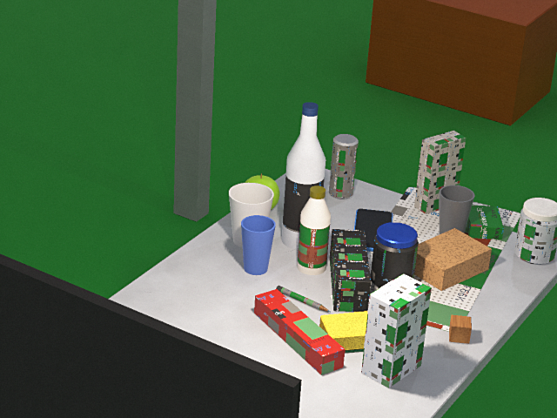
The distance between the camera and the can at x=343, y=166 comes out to 2.85m.
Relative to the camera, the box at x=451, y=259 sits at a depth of 2.61m.
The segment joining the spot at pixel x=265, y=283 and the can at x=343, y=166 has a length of 0.39m.
